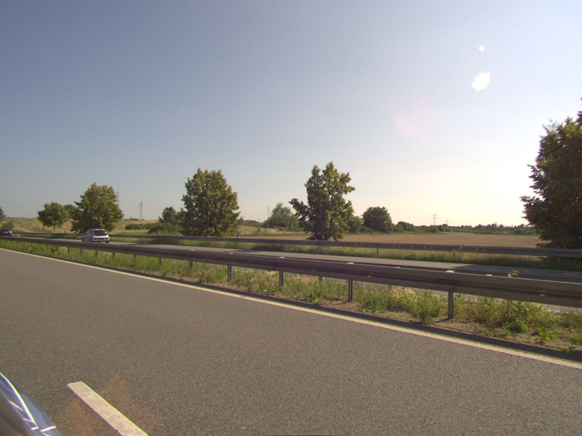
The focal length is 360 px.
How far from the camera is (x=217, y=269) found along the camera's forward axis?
10.9 metres

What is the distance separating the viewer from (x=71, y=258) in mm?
17053

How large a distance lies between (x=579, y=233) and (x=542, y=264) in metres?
2.85

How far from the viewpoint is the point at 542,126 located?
55.9 feet

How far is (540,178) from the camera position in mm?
15932

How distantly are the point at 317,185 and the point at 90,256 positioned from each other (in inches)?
576

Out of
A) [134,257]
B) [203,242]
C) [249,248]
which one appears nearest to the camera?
[134,257]

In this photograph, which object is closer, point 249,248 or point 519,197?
point 519,197

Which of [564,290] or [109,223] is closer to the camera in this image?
[564,290]

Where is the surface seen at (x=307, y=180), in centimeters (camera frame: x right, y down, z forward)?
(121, -272, 2669)

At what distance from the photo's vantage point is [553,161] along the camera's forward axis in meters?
14.8

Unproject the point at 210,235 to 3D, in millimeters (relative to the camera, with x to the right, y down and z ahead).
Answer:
(-7850, 1664, 35747)

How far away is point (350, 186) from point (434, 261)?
11471 mm

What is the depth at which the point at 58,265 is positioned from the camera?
1425 centimetres

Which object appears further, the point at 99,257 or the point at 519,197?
the point at 519,197

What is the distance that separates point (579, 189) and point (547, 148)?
3438 millimetres

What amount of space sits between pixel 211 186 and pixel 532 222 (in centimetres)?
2964

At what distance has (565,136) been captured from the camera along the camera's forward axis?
16.4 meters

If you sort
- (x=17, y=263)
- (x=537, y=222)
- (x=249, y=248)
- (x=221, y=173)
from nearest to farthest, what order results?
(x=17, y=263)
(x=537, y=222)
(x=249, y=248)
(x=221, y=173)

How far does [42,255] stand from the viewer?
65.0 ft

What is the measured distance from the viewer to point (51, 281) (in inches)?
391

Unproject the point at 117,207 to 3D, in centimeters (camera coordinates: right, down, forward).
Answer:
(-2708, -159, 5794)

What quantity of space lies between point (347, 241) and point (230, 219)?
62.5 ft
